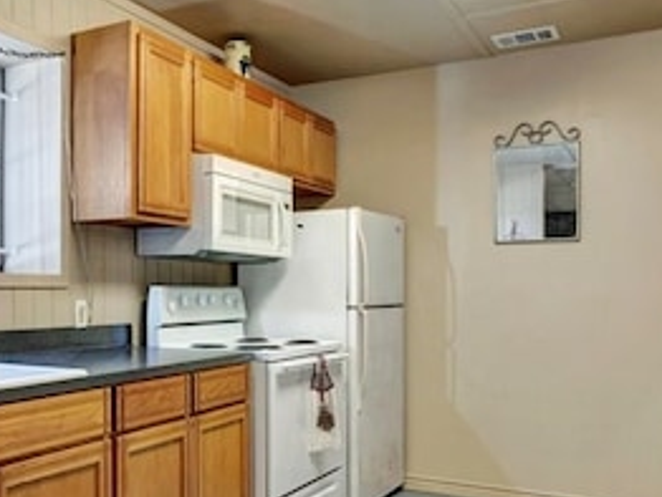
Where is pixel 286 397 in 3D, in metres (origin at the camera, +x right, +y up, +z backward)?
(-0.20, -0.62, -3.09)

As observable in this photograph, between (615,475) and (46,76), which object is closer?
(46,76)

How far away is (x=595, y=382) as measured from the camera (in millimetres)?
3954

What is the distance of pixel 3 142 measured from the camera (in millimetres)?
2831

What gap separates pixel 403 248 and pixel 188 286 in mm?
1263

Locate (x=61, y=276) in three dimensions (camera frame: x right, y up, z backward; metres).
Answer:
(-1.06, -0.11, -2.81)

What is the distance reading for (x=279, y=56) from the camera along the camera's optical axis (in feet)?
13.4

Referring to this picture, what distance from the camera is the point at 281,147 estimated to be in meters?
3.87

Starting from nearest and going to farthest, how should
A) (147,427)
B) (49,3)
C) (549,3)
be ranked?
(147,427) → (49,3) → (549,3)

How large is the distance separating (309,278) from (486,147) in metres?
1.21

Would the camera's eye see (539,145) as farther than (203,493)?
Yes

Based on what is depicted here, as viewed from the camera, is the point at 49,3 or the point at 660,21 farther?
the point at 660,21

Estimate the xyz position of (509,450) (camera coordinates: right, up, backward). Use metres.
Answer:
(0.89, -1.06, -4.07)

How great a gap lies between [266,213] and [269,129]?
1.57ft

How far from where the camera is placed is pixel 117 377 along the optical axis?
86.0 inches

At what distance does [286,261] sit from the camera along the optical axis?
12.6 feet

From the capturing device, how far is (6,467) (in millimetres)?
1772

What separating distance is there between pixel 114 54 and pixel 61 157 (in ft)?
1.47

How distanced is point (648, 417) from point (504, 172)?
1.38m

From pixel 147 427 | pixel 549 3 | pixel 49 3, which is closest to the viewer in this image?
pixel 147 427

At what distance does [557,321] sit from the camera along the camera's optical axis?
403 centimetres

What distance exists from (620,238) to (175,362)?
7.92 ft

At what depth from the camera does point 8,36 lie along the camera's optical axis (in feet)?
8.53
